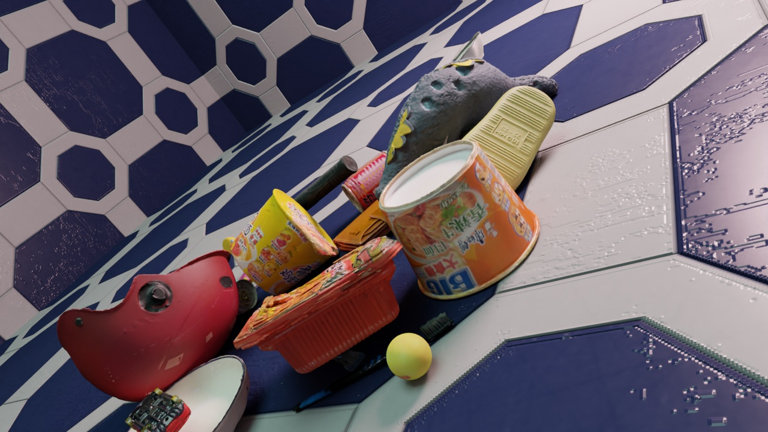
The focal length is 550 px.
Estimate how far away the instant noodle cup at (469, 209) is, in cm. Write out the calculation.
Edge pixels: (426, 153), (496, 282)
Physical size ≈ 15.7 cm
Size in pixels = √((496 − 426)² + (282 − 153)²) = 147 px
Distance from the camera = focal length × physical size ÷ size in pixels = 550 × 15.7 ÷ 147 = 58.7 cm
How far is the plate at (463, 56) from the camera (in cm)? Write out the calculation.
Edge pixels: (483, 43), (390, 144)
Physical size ≈ 24.1 cm
Size in pixels = √((483 − 390)² + (144 − 43)²) = 137 px
Distance from the camera = focal length × physical size ÷ size in pixels = 550 × 24.1 ÷ 137 = 96.8 cm
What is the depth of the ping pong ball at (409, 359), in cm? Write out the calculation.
Edge pixels: (409, 332), (409, 380)
Physical size ≈ 4.3 cm
Size in pixels = 380 − 332 = 48 px
Distance from the camera = focal length × physical size ÷ size in pixels = 550 × 4.3 ÷ 48 = 49.3 cm
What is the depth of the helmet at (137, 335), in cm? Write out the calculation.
Edge pixels: (76, 367), (238, 288)
Physical size ≈ 24.6 cm
Size in pixels = √((238 − 76)² + (367 − 288)²) = 180 px
Distance from the camera = focal length × physical size ÷ size in pixels = 550 × 24.6 ÷ 180 = 75.2 cm
